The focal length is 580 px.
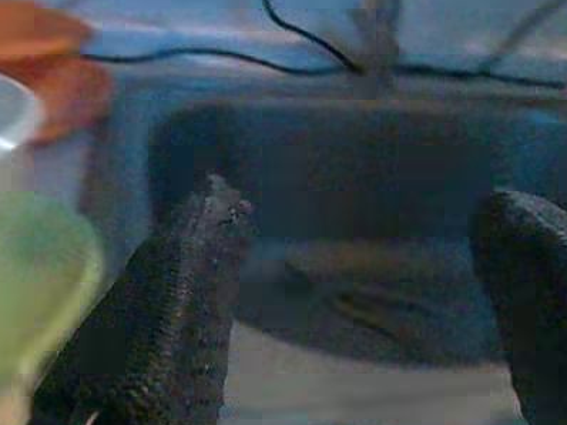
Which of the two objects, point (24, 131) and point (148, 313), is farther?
point (24, 131)

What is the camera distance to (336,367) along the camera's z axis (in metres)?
0.210

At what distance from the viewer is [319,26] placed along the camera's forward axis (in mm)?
575

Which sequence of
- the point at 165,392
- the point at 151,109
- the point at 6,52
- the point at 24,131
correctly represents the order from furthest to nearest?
the point at 151,109, the point at 6,52, the point at 24,131, the point at 165,392

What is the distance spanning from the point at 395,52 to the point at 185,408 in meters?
0.553

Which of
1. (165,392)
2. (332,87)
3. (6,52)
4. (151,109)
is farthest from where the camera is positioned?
(332,87)

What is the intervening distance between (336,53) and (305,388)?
441 mm

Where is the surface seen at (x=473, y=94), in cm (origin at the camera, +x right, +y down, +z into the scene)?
(20.3, -12.4, 59.5)

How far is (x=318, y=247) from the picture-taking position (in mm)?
590

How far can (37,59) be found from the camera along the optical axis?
0.348m

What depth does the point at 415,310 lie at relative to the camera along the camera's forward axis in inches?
22.21

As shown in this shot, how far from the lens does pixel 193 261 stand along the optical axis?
75 millimetres

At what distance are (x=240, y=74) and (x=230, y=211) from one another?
0.475 meters

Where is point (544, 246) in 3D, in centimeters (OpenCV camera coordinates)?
(3.6, 0.5, 7.7)

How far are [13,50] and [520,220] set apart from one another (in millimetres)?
325

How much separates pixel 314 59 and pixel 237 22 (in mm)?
86

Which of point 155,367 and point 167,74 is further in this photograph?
point 167,74

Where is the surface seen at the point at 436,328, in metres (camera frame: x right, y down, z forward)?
(0.146, 0.111, 0.546)

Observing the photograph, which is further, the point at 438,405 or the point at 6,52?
the point at 6,52

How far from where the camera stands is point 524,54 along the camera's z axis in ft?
2.152

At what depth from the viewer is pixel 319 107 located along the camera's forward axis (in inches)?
20.76

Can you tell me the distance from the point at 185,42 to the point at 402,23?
23.2 cm

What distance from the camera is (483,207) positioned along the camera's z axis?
0.097m
